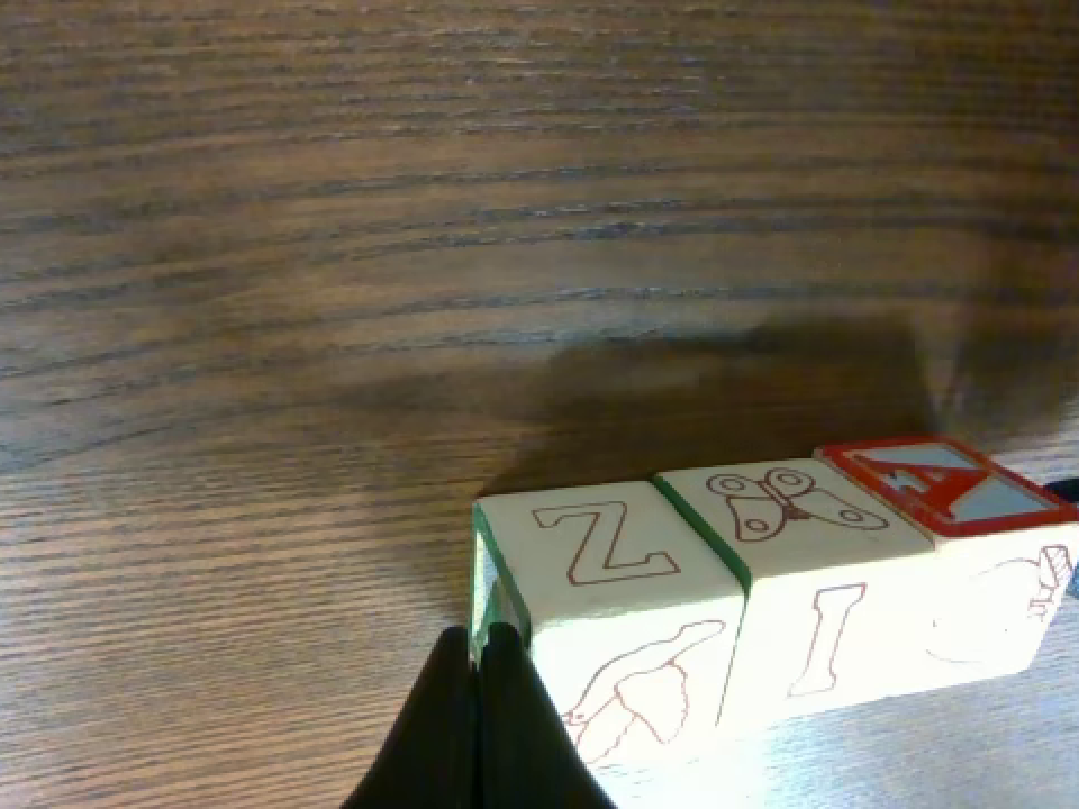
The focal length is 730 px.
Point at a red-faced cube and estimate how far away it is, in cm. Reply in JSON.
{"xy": [1005, 531], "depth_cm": 10.7}
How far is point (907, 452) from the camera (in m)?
0.128
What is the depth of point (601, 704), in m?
0.098
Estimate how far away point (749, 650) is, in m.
0.101
